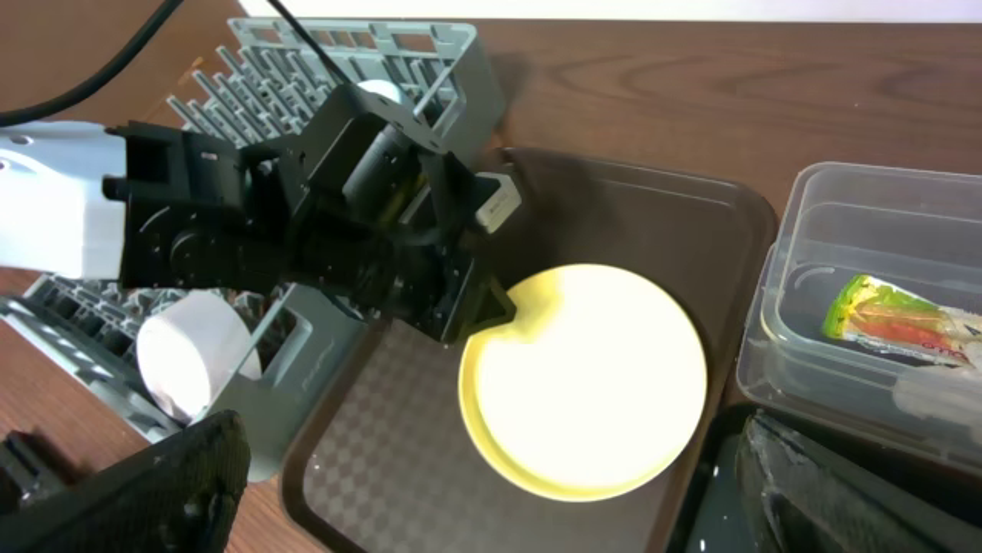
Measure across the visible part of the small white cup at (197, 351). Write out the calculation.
True span ~ 9.7 cm
Edge pixels: (146, 384), (243, 322)
Span in the image = sqrt((243 - 146)**2 + (384 - 322)**2) = 115 px
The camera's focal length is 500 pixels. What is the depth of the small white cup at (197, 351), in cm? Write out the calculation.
Depth = focal length * true span / span in the image = 500 * 9.7 / 115 = 42.2 cm
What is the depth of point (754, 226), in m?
0.411
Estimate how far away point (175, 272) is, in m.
0.236
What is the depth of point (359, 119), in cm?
25.3
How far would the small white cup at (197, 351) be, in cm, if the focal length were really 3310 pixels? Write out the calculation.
Depth = focal length * true span / span in the image = 3310 * 9.7 / 115 = 279.2 cm
